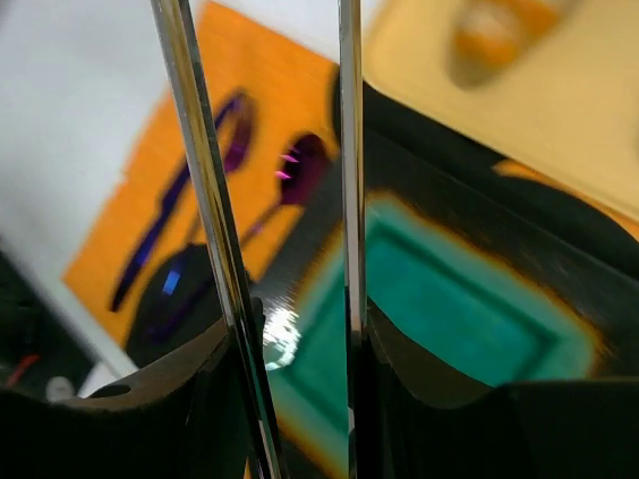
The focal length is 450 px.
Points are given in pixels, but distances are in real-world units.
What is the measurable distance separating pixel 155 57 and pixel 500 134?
300 millimetres

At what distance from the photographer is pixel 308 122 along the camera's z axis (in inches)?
12.26

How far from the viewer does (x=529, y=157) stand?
24.8cm

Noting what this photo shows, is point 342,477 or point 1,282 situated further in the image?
point 1,282

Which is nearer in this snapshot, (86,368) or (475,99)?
(475,99)

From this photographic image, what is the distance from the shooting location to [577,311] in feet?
0.72

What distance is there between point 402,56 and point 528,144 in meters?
0.10

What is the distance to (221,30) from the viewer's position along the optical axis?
1.168 ft

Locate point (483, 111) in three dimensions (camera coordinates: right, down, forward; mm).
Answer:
(97, -76, 264)

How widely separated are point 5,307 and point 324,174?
0.32 m

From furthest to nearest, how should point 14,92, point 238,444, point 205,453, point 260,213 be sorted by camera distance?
point 14,92
point 260,213
point 238,444
point 205,453

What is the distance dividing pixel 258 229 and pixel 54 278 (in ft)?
0.75

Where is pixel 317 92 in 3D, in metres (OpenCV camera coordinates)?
(-0.001, -0.101, 0.309)

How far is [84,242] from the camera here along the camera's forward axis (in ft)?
1.33

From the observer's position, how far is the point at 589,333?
0.22m

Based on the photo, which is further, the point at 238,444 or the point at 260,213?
the point at 260,213

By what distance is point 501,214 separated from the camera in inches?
9.30

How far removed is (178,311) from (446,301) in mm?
207

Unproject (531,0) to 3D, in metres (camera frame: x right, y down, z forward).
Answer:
(0.111, -0.125, 0.232)

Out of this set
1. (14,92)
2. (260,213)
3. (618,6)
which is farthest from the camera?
(14,92)

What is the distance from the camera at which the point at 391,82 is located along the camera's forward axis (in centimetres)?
29.2

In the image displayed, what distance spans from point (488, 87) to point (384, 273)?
12.6cm

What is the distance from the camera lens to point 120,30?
16.55 inches
